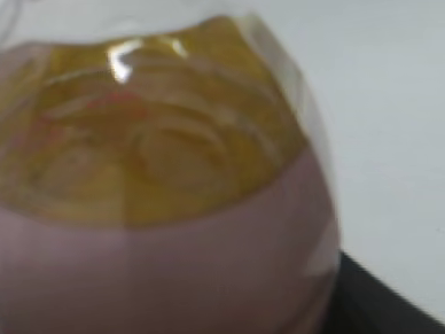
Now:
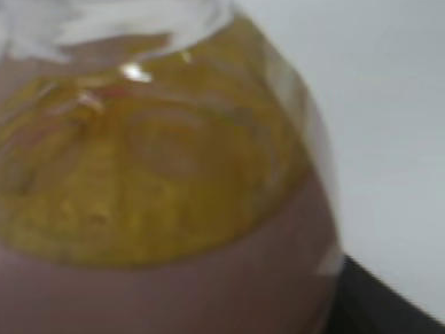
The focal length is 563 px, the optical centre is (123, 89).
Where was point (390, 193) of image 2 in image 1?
[384, 51]
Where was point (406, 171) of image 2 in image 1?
[402, 28]
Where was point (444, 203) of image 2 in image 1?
[440, 58]
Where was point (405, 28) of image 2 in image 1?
out of view
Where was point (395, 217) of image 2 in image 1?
[388, 75]
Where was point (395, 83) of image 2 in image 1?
out of view
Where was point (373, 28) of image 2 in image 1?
out of view
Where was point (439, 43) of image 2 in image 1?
out of view
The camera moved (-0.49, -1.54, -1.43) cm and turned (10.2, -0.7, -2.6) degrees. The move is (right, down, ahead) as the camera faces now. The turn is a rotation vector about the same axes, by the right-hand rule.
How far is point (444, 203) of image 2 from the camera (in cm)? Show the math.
Same point in image 1: (440, 58)
Lens distortion: small
Without the rotation = (440, 58) rotated by (-10.2, 0.7, 2.6) degrees = (451, 174)
Disparity in y = 174 - 203 = -29 px
Pixels from centre = 174 - 89 = 85 px
Depth = (focal length * move down - pixels from centre * move ahead) / disparity = (563 * (-1.54) - 85 * (-1.43)) / (-29) = (-867.02 - (-121.55)) / (-29) = -745.47 / (-29) = 25.7 cm
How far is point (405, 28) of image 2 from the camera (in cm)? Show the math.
Same point in image 1: out of view, so can't triangulate
Depth by eye: about 35.9 cm
